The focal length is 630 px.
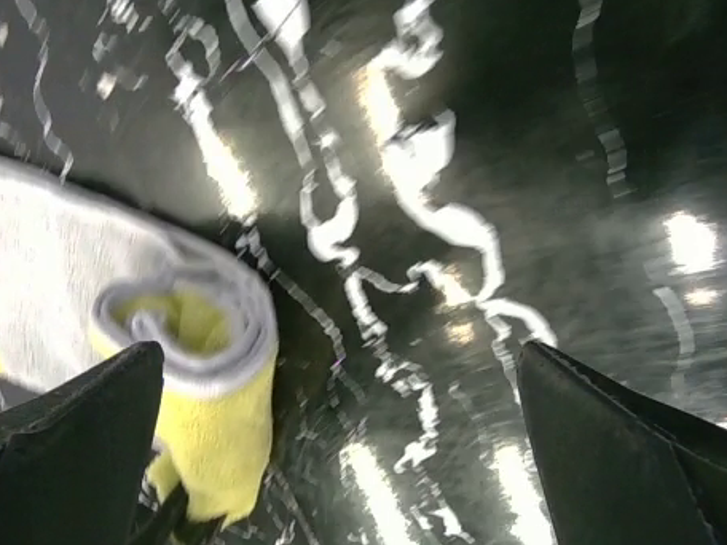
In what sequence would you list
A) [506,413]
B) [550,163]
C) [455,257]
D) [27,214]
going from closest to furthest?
[550,163]
[455,257]
[506,413]
[27,214]

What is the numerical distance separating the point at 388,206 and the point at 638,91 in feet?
0.27

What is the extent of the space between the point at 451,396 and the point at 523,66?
0.405ft

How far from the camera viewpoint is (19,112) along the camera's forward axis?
0.25 metres

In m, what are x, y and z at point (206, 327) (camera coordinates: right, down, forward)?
(-0.059, 0.021, 0.233)

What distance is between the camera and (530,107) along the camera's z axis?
18.3 cm

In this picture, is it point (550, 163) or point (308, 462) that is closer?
point (550, 163)

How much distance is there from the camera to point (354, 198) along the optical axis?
8.49 inches

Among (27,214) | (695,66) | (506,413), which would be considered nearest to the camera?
(695,66)

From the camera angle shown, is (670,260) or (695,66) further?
(670,260)

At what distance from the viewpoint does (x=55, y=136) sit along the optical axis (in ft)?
0.82

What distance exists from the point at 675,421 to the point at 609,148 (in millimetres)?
105

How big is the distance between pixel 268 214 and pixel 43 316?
147 millimetres

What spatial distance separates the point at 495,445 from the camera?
0.801ft

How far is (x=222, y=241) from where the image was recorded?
24.4 centimetres

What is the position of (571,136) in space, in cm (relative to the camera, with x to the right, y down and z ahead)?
(6.0, -3.9, 18.2)

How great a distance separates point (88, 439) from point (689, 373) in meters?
0.18

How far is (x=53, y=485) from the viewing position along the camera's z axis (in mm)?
93

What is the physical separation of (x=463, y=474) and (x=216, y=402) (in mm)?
107

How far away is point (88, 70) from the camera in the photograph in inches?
9.01

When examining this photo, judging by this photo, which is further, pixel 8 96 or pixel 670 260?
pixel 8 96

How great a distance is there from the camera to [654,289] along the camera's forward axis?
19.5cm

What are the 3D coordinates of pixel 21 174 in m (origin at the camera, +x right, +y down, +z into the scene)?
(-0.149, -0.043, 0.266)
